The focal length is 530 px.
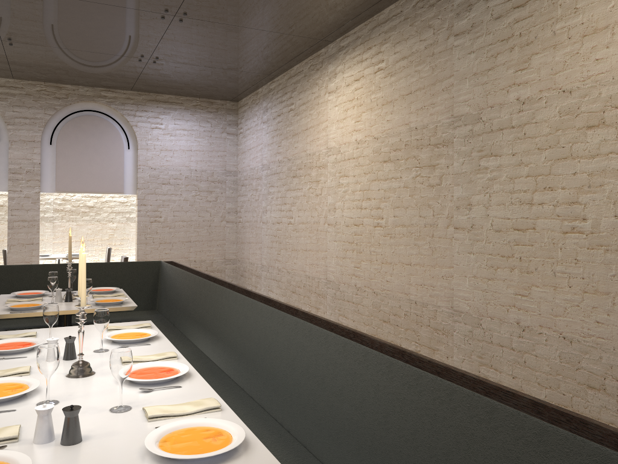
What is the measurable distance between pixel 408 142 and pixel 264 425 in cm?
360

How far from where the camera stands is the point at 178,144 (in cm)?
1035

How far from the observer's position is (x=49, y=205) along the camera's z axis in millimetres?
10723

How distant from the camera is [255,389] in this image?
123 inches

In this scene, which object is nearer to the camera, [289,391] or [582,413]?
[289,391]

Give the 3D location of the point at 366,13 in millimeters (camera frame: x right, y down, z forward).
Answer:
(656, -2250, 6146)

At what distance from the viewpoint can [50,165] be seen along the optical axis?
952 cm

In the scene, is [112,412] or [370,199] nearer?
[112,412]

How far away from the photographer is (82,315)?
2.38m

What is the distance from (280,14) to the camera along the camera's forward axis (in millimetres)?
6179

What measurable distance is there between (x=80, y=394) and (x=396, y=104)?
446cm

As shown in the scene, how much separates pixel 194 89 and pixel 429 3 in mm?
5624

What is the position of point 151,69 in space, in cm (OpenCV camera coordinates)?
(-251, -223, 850)

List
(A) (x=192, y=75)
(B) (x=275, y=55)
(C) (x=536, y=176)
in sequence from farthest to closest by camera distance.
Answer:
(A) (x=192, y=75) → (B) (x=275, y=55) → (C) (x=536, y=176)

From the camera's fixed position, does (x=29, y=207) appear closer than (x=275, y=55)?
No

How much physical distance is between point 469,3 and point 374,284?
311 centimetres

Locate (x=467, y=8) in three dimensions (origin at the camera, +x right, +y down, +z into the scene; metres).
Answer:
(1.42, -1.81, 4.80)

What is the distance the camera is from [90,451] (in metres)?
1.70

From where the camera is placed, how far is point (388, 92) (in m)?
5.94

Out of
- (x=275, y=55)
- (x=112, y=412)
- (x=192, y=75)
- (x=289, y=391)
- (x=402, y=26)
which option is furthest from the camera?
(x=192, y=75)

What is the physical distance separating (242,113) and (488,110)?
680 centimetres

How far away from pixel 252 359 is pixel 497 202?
2.46 m

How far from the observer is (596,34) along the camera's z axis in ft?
12.0
